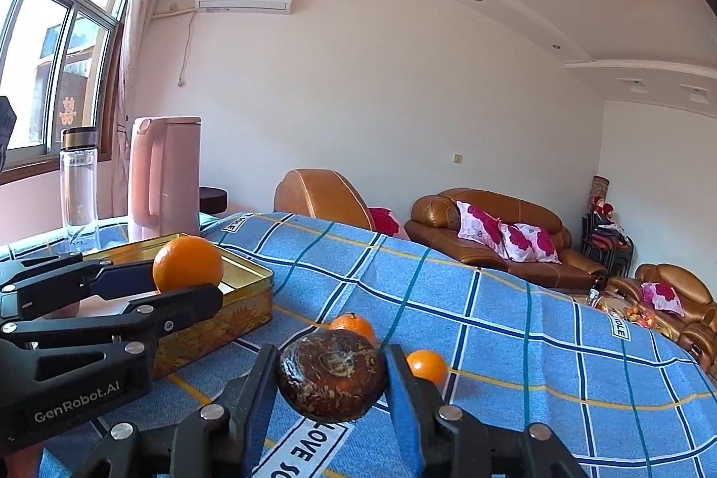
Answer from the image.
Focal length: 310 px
### Moving the small orange fruit seen at [188, 260] horizontally to reach the blue checked cloth seen at [427, 302]: right or left?
right

### quick depth q: does the small orange fruit seen at [188, 260] need to go farther from the cam or closer to the cam to get to the blue checked cloth seen at [427, 302]?
farther

### If the robot picked up the small orange fruit seen at [188, 260], which horizontal direction would it need to carry it to reach the dark purple fruit seen at [331, 375]?
right

### Against the dark purple fruit seen at [331, 375], is the blue checked cloth seen at [427, 302] farther from or nearer to the camera? Reply farther or closer.
farther

### is the dark purple fruit seen at [331, 375] more than 0.081 m across
Return a boolean.
false

### Looking at the picture, is the small orange fruit seen at [188, 260] down or up from the dark purple fruit seen at [331, 375]? Just say which.
up

